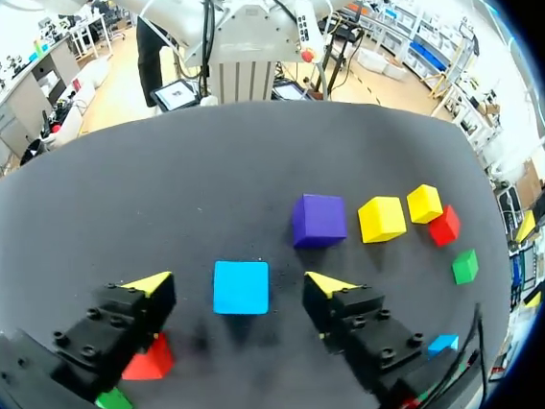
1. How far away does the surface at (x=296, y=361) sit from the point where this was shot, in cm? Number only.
11.3
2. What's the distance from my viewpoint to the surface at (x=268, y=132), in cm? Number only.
19.2
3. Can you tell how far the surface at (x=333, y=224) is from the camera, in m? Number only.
0.128
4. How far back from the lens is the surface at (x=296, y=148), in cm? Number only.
19.0
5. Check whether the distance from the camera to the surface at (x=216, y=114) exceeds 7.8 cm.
Yes.
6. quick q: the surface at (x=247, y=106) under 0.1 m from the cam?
No.
